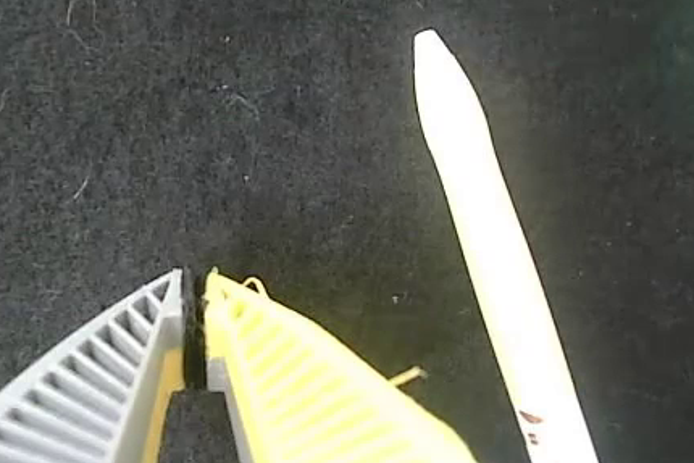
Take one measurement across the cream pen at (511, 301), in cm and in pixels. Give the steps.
True size ≈ 1.3 cm
Edge pixels: (482, 311), (543, 291)
Size in pixels = √((543 - 482)² + (311 - 291)²) = 64 px
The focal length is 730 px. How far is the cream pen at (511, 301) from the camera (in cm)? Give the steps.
Distance = focal length × true size / size in pixels = 730 × 1.3 / 64 = 14.8 cm
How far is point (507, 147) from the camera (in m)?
0.17
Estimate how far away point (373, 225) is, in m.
0.17
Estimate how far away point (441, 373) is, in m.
0.17
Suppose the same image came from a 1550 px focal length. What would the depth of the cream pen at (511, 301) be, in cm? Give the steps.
Distance = focal length × true size / size in pixels = 1550 × 1.3 / 64 = 31.5 cm
